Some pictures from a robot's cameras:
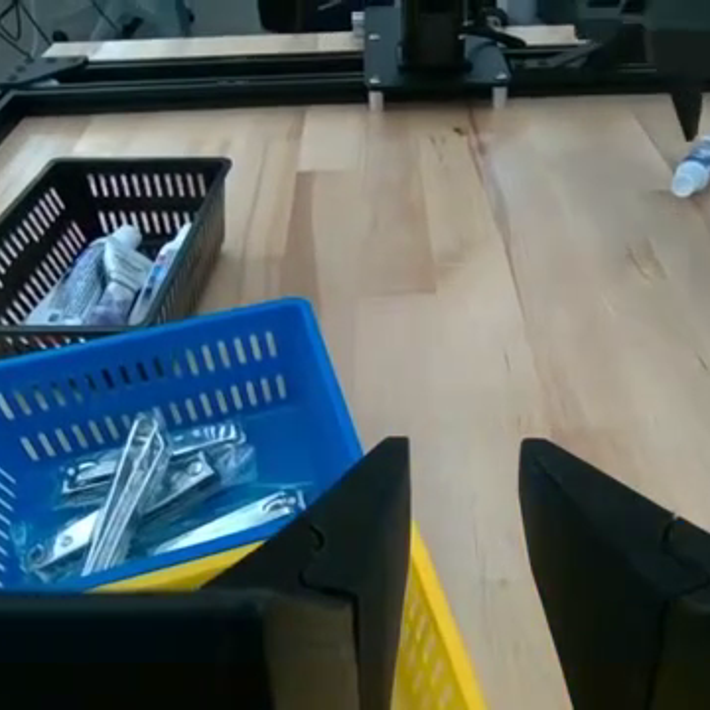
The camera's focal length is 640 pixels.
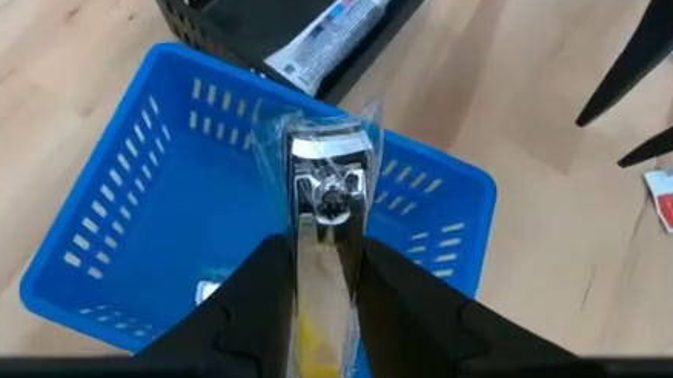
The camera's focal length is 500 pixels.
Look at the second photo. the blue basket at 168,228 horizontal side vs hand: Left.
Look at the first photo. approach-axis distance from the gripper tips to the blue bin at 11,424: 14.5 cm.
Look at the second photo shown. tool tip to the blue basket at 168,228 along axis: 11.2 cm.
